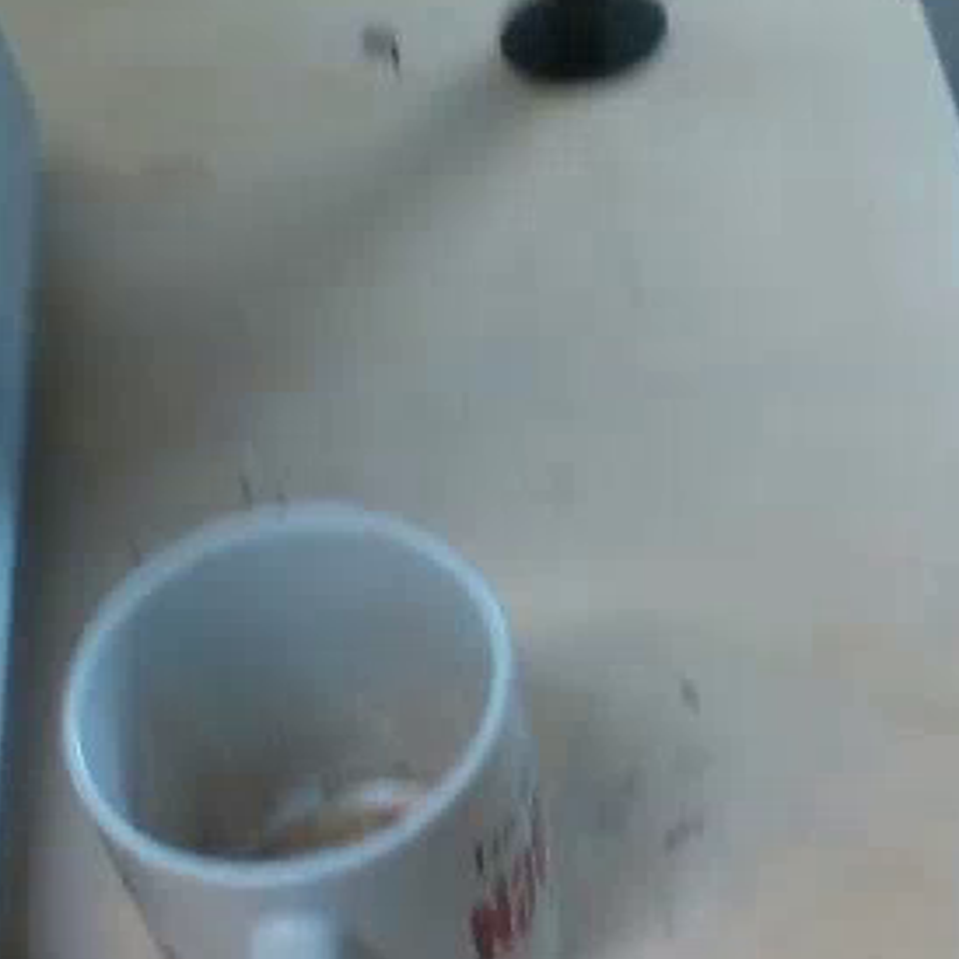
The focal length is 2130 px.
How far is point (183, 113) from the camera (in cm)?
63.0
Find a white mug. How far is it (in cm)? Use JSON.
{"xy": [295, 708], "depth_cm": 44.3}
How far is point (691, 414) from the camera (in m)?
0.543
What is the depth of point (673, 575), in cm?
51.4
